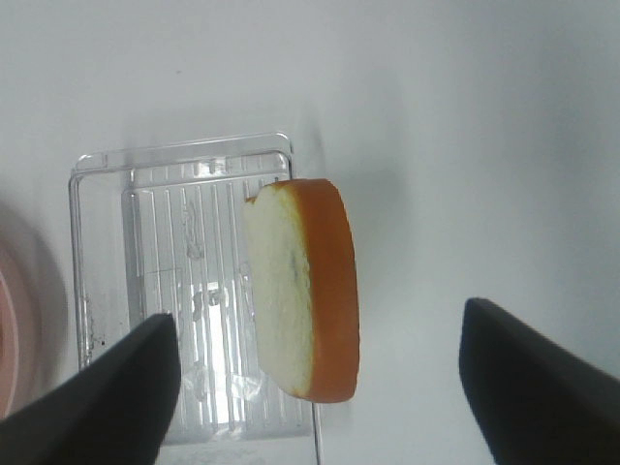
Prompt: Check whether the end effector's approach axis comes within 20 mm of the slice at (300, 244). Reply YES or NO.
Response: YES.

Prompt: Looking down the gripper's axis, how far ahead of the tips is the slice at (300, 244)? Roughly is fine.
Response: Approximately 78 mm.

